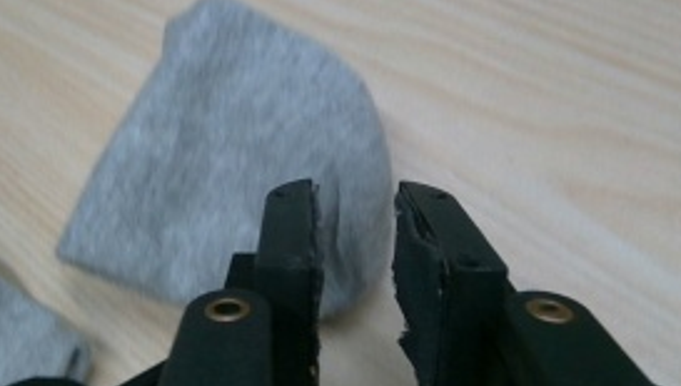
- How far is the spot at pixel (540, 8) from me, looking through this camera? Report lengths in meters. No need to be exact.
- approx. 0.19 meters
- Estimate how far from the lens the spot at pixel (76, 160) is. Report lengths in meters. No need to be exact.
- approx. 0.16 meters
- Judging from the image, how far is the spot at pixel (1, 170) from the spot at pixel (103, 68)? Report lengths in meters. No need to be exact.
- approx. 0.05 meters
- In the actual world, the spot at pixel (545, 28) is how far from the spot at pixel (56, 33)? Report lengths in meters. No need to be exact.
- approx. 0.17 meters
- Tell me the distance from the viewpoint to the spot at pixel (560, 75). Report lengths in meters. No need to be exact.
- approx. 0.17 meters
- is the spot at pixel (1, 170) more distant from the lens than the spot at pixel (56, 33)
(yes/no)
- no
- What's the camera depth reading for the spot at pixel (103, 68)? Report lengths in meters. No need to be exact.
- approx. 0.18 meters
